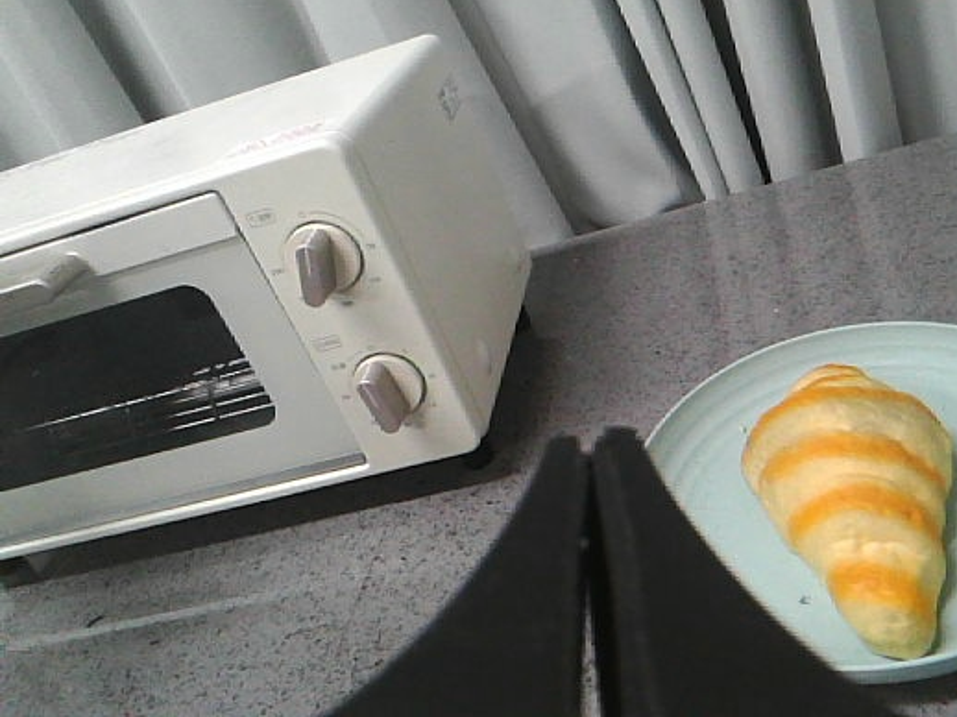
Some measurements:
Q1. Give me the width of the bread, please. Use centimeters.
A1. 9.4 centimetres or so.

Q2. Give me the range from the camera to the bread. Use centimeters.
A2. 34.7 centimetres from the camera.

